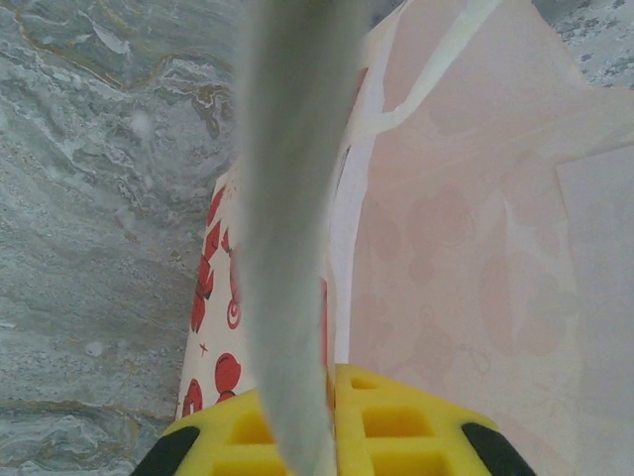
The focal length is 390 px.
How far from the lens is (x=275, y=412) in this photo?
0.069 m

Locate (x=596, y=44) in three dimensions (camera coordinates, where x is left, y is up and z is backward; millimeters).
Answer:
(-332, 234, -464)

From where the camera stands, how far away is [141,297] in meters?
0.288

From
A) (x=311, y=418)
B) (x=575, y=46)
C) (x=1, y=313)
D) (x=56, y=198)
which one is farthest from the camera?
(x=575, y=46)

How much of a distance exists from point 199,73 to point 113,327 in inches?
8.59

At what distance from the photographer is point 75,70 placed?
28.9 centimetres

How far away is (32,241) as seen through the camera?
0.859 ft

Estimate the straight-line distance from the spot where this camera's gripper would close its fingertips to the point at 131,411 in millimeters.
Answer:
243

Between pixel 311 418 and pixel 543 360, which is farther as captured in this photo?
pixel 543 360

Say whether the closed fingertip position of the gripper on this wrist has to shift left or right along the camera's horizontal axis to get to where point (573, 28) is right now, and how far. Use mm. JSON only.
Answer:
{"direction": "right", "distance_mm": 288}

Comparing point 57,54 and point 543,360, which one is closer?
point 57,54

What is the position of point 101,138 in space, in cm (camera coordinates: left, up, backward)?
(16.6, 7.6, -29.1)

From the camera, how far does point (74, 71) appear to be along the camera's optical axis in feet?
0.948

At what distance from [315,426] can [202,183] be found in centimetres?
28.6

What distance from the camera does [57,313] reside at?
263mm

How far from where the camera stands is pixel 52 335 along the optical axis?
25.9 centimetres

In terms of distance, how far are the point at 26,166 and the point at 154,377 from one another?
6.83 inches

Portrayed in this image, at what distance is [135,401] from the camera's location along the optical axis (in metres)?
0.276

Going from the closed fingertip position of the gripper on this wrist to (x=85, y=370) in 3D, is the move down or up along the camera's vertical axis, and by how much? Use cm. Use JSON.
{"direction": "down", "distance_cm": 5.6}

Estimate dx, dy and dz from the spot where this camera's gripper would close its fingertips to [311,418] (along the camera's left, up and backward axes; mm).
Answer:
(3, 5, 28)

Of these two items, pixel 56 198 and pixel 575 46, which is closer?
pixel 56 198

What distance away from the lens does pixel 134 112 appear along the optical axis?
305 mm

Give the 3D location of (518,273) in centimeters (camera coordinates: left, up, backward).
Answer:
(-17.9, -3.1, -35.1)

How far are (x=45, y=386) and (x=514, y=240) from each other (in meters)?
0.384

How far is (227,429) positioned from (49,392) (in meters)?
0.262

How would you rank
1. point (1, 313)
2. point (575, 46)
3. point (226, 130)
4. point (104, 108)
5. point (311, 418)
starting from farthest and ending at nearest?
point (575, 46) > point (226, 130) > point (104, 108) > point (1, 313) > point (311, 418)

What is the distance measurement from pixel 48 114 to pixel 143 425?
0.234 m
